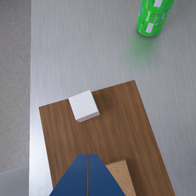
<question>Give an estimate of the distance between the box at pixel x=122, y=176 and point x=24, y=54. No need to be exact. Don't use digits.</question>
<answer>one hundred thirty-two centimetres</answer>
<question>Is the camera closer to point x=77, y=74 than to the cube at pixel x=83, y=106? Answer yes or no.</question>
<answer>no</answer>
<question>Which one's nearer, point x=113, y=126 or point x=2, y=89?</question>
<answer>point x=113, y=126</answer>
